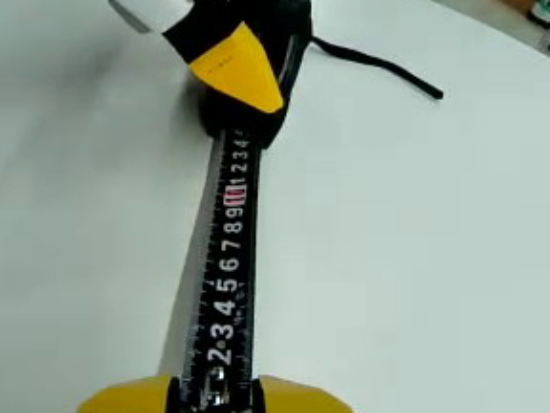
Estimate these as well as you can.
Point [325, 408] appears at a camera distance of 9 cm.
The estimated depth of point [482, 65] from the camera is 39 cm.
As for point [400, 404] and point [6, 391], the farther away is point [400, 404].
